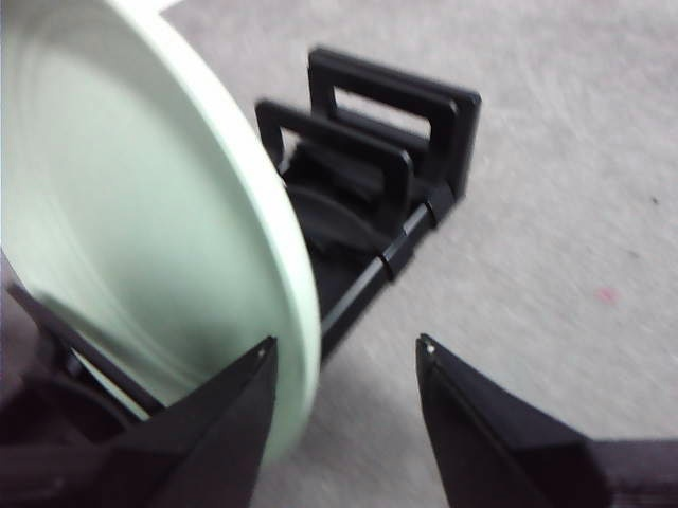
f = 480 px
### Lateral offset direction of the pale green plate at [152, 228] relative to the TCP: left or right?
left

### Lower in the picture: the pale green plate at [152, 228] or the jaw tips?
the jaw tips

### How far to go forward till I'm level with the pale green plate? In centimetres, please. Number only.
5.5

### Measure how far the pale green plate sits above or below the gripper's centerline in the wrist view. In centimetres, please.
up: 1.9

